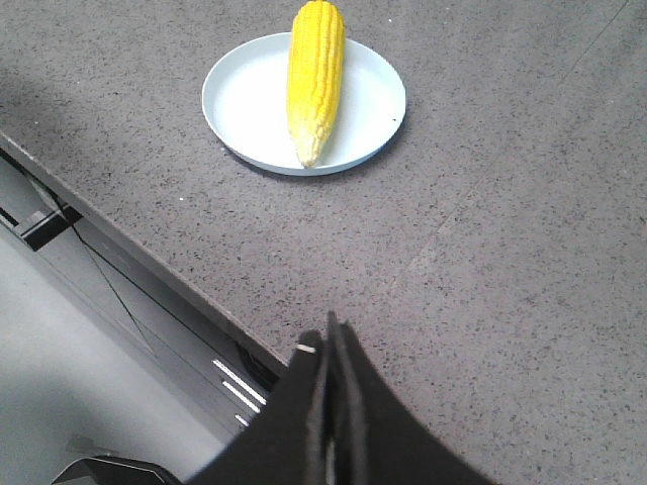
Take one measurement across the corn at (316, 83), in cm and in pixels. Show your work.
Actual span ≈ 4.4 cm
Endpoints: (288, 81), (340, 85)
Span in pixels = √((340 - 288)² + (85 - 81)²) = 52 px
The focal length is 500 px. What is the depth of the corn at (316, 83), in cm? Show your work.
Depth = focal length · actual span / span in pixels = 500 · 4.4 / 52 = 42.3 cm
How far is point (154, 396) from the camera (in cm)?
112.7
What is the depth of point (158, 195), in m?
0.404
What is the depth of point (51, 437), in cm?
107.6
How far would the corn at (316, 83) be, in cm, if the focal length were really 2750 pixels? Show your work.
Depth = focal length · actual span / span in pixels = 2750 · 4.4 / 52 = 232.7 cm
